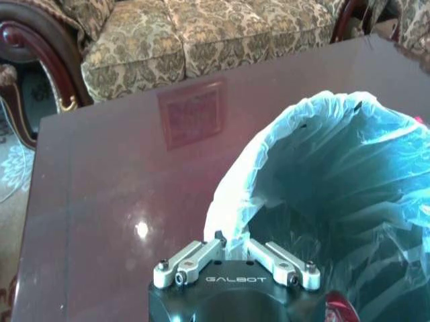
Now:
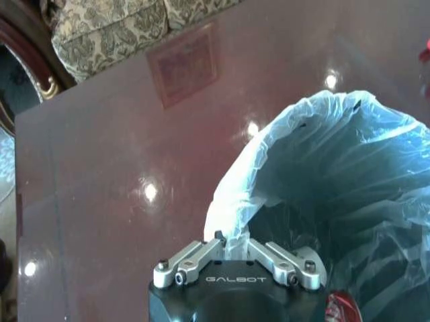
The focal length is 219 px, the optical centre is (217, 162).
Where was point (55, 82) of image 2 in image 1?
[76, 101]
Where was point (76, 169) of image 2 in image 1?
[91, 172]
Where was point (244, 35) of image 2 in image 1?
[253, 89]
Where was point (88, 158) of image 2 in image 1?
[103, 165]
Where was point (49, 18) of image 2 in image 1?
[82, 47]
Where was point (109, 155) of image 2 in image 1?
[123, 166]
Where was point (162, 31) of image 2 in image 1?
[179, 76]
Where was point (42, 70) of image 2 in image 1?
[67, 89]
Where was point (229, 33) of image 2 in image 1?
[240, 86]
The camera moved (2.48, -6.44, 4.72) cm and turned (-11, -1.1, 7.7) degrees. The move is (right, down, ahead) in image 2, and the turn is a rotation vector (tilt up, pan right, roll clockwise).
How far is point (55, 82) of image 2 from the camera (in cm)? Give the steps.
Same point in image 1: (76, 101)
Lens distortion: small, but non-square pixels can throw off triangulation
Estimated depth ~ 105.1 cm
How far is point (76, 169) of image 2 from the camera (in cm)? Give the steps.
Same point in image 1: (91, 172)
Lens distortion: small
Without the rotation = (91, 172) rotated by (11, 1.1, -7.7) degrees = (96, 146)
Parallax in y = 146 - 169 = -23 px
Pixels from centre = 146 - 162 = -16 px
Depth = (focal length * move down - pixels from centre * move ahead) / parallax = (219 * (-6.44) - (-16) * 4.72) / (-23) = (-1410.36 - (-75.52)) / (-23) = -1334.84 / (-23) = 58.0 cm
